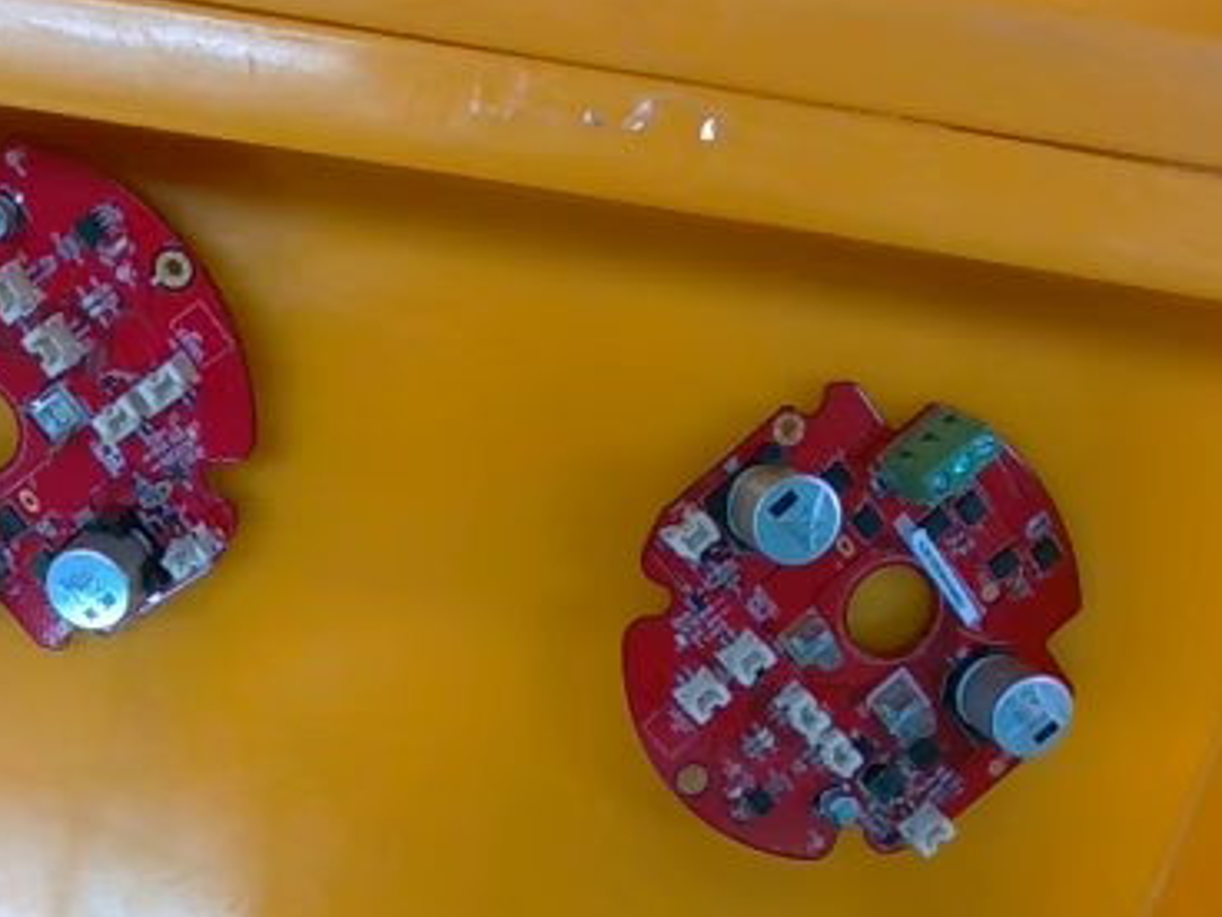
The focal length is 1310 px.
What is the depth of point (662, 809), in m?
0.275
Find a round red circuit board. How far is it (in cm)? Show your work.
Pixel: (762, 706)
Edges: (682, 799), (1020, 460)
Span in pixels = √((1020 − 682)² + (799 − 460)²) = 479 px
True span ≈ 9.0 cm
Depth = focal length × true span / span in pixels = 1310 × 9.0 / 479 = 24.6 cm
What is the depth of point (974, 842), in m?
0.278
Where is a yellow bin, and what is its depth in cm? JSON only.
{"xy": [542, 71], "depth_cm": 16.3}
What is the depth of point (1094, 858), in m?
0.281
